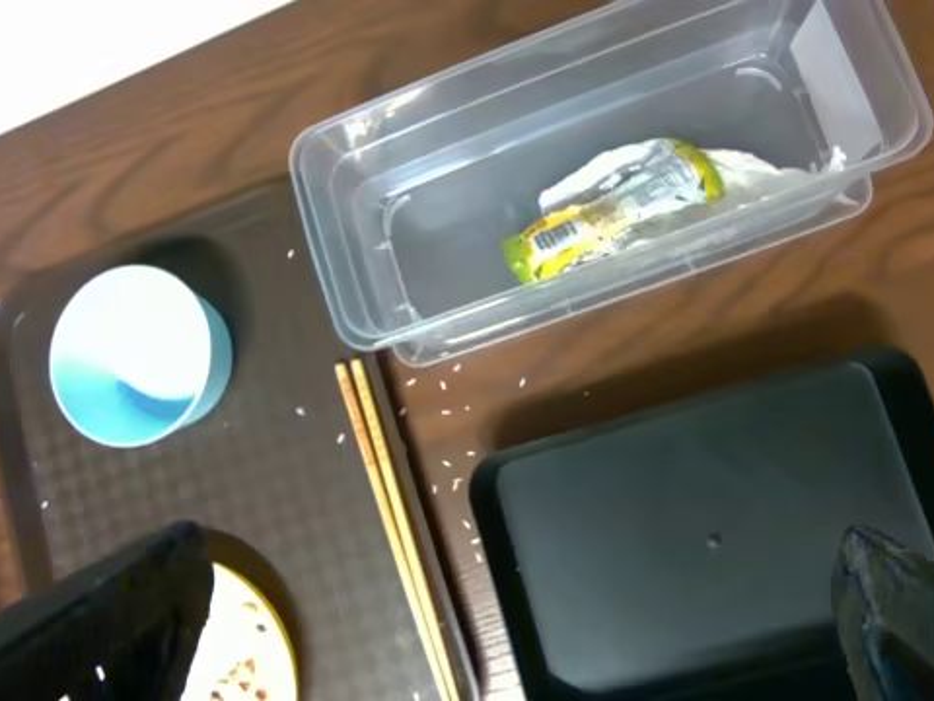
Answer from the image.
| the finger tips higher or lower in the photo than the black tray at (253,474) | lower |
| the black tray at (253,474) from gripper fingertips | 395 millimeters |
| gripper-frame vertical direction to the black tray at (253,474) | down |
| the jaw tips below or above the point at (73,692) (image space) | above |
